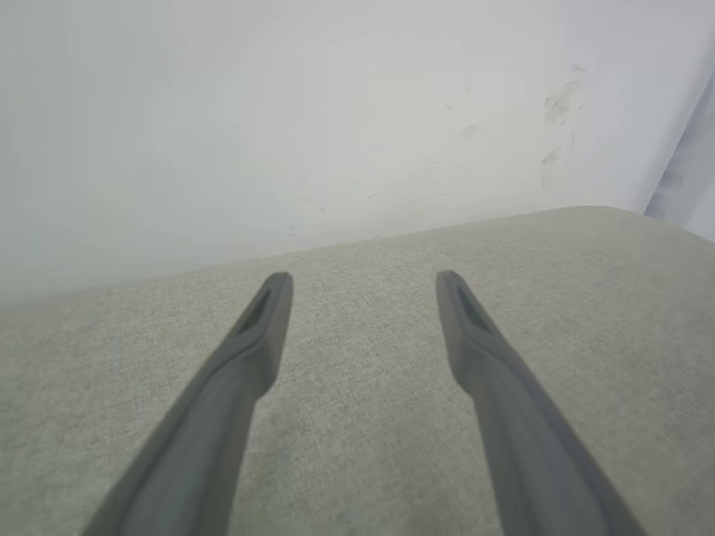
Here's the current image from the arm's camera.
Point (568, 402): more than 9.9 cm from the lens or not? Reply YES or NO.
YES

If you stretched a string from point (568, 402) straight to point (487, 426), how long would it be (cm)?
That's roughly 13.7 cm.

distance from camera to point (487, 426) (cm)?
About 7.2 cm from the camera.

